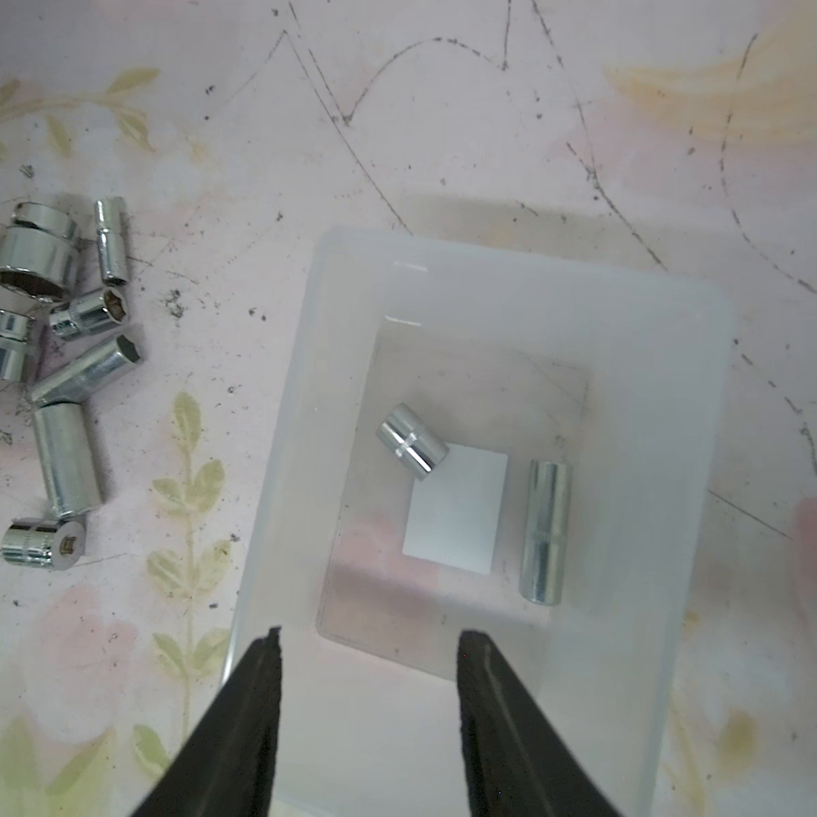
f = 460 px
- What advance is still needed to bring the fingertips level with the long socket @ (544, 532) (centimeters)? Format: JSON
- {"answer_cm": 6.9}
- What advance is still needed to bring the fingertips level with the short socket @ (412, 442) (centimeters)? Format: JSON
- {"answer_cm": 10.1}
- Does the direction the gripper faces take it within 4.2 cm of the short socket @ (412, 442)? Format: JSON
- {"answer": true}
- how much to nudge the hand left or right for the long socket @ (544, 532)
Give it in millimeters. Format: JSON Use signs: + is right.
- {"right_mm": 65}
